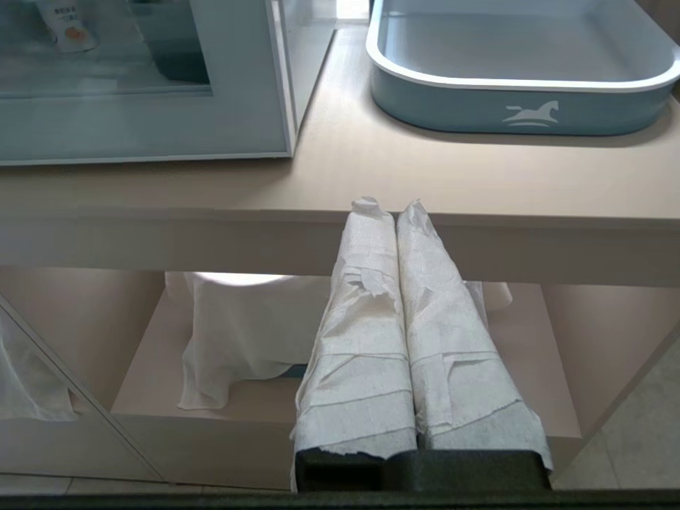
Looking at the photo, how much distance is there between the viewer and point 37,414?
0.84m

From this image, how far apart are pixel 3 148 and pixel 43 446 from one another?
75.9cm

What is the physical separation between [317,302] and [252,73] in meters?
0.39

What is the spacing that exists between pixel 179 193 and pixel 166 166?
5.0 cm

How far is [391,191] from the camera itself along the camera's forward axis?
43.9cm

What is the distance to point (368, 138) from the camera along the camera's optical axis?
500mm

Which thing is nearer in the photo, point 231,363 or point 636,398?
point 231,363

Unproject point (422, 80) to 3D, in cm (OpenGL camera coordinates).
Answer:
(8.5, 17.9, -47.4)

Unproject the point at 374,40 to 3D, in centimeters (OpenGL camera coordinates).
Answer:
(4.0, 25.0, -54.0)

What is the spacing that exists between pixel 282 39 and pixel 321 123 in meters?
0.13

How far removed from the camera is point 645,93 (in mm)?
456

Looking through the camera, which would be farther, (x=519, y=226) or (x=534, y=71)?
(x=534, y=71)

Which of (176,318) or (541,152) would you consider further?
(176,318)

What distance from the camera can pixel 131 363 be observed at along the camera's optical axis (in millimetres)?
892

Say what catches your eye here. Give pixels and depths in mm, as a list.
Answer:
- cup [66, 27]: 398 mm

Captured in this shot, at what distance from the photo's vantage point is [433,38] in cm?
66.6

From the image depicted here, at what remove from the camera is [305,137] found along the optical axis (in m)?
0.51

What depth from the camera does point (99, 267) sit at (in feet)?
1.68
